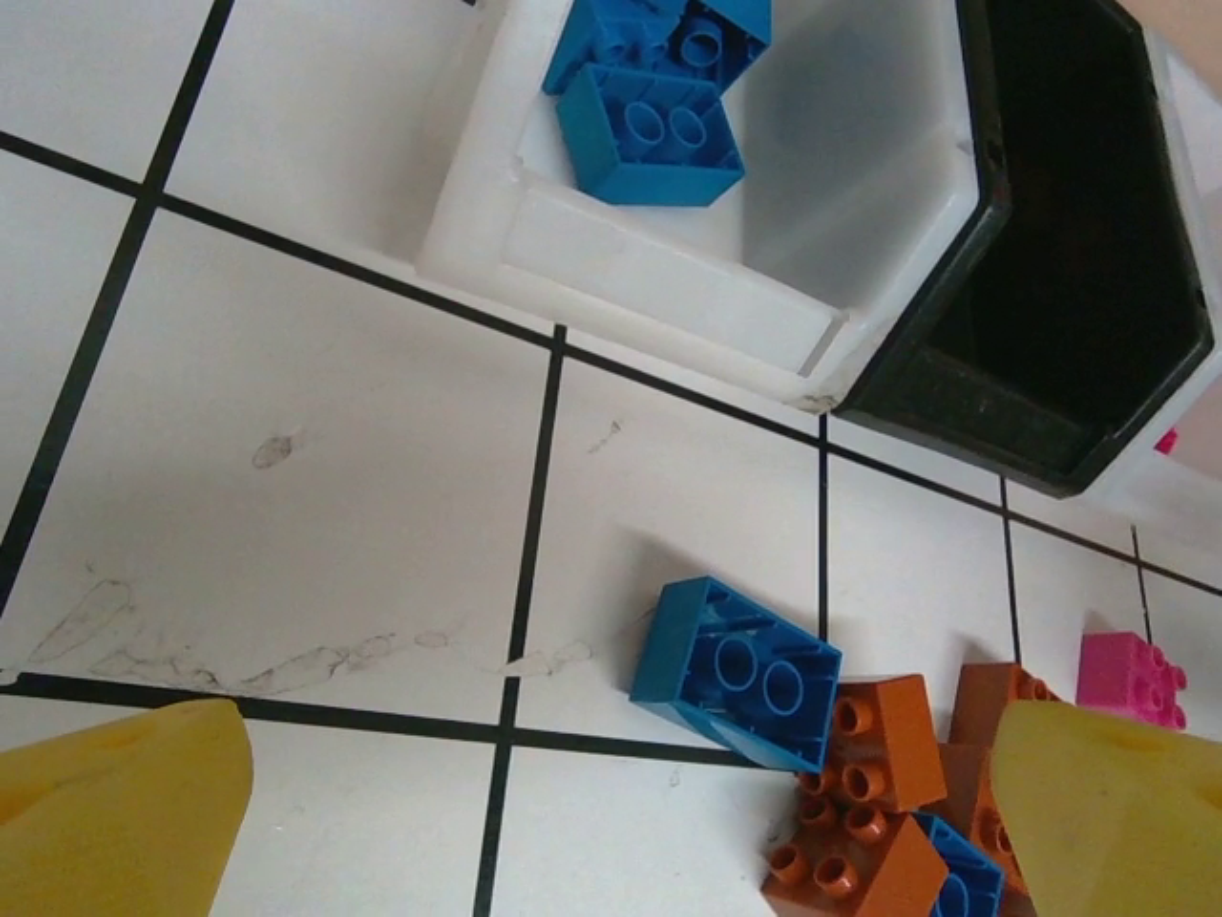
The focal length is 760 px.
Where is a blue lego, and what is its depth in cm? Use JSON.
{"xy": [728, 669], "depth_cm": 18.7}
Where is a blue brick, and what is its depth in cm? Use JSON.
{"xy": [974, 887], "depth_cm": 20.7}
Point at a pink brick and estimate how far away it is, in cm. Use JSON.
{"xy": [1127, 677], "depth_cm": 27.9}
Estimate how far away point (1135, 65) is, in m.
0.277
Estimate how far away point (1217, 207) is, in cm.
51.8
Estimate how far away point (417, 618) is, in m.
0.168
